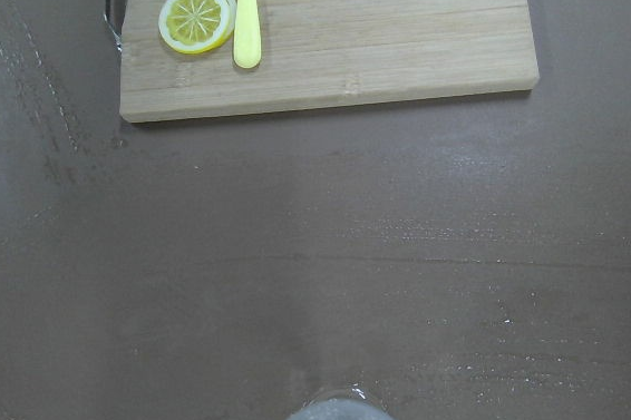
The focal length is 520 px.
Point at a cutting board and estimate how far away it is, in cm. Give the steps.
Location: (399, 47)
Endpoints: (123, 50), (533, 50)
Size in the image = 533 − 123 = 410 px
Real size ≈ 32.7 cm
Depth = focal length × real size / size in the image = 520 × 32.7 / 410 = 41.5 cm
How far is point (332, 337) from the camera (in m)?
0.381
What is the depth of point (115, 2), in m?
0.451
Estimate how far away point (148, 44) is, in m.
0.422
